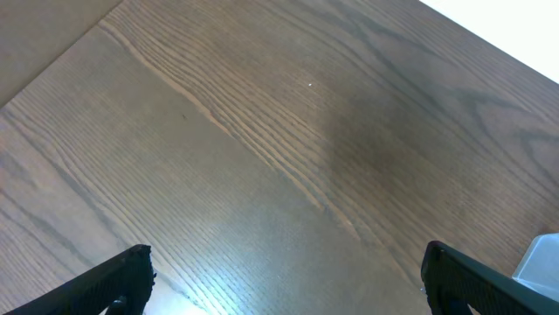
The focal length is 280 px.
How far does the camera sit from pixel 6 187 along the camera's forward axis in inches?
15.06

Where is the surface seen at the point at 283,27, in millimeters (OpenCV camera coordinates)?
(3, -199, 433)

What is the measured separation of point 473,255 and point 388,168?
14.5 cm

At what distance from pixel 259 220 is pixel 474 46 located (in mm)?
399

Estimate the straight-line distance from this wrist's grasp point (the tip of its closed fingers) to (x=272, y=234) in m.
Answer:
0.269

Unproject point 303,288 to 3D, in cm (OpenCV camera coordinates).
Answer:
(2.7, 15.7, 34.0)

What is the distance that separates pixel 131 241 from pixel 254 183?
17.3 centimetres

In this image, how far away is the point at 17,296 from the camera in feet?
1.141

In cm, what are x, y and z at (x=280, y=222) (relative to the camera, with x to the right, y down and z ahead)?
(-0.1, 8.2, 36.0)

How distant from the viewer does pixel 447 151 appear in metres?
0.376

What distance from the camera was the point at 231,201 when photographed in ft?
1.210

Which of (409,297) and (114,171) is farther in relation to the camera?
(114,171)

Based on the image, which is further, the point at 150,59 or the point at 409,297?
the point at 150,59

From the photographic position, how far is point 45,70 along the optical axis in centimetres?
42.7

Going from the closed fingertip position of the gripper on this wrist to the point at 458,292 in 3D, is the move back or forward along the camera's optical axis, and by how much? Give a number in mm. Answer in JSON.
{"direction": "back", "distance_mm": 18}

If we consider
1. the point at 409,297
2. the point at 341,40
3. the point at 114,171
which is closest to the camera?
the point at 409,297

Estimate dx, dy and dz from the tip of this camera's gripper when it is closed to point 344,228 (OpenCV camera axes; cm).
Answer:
(8.0, 5.5, 26.1)

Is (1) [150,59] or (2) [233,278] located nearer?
(2) [233,278]

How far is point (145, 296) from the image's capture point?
0.092m

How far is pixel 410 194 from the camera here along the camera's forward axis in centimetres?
36.4

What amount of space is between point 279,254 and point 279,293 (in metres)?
0.045

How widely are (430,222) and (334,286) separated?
0.144 meters

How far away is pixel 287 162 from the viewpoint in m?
0.379

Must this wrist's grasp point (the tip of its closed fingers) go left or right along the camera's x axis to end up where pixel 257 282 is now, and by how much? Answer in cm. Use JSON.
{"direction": "left", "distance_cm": 2.8}

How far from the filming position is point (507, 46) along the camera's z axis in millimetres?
410

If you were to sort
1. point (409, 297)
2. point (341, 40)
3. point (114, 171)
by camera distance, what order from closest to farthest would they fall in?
point (409, 297)
point (114, 171)
point (341, 40)
